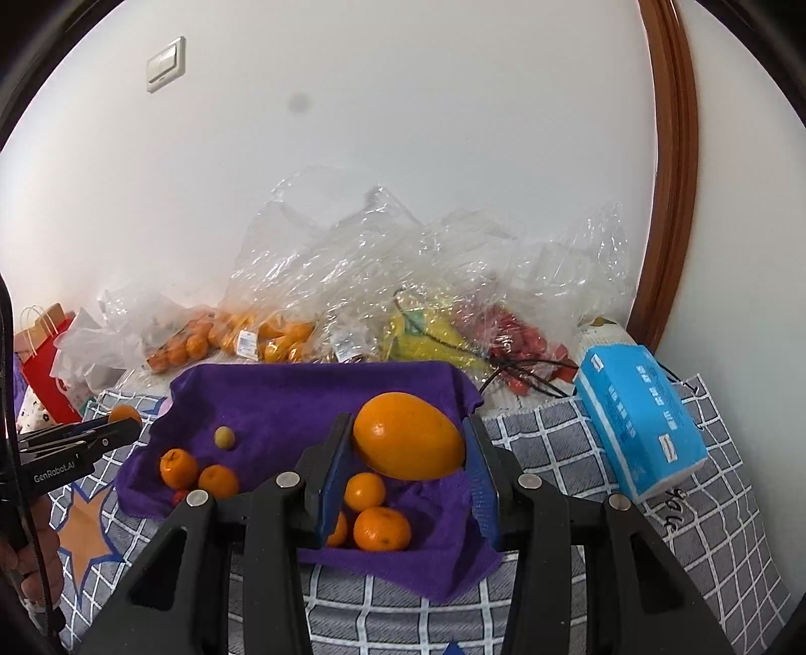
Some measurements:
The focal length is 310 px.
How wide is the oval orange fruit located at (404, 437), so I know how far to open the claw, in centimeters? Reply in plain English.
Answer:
Measured across, the oval orange fruit located at (404, 437) comes to 3.8 centimeters.
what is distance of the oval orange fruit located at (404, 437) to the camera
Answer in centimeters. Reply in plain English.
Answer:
The oval orange fruit located at (404, 437) appears at a camera distance of 10.0 centimeters.
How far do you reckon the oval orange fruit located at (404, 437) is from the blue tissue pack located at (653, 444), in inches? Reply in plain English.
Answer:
The oval orange fruit located at (404, 437) and the blue tissue pack located at (653, 444) are 8.8 inches apart.
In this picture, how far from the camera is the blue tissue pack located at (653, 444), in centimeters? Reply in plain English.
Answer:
The camera is separated from the blue tissue pack located at (653, 444) by 18.4 centimeters.
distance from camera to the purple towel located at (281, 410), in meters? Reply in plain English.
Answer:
The distance between the lens and the purple towel located at (281, 410) is 0.327 meters.
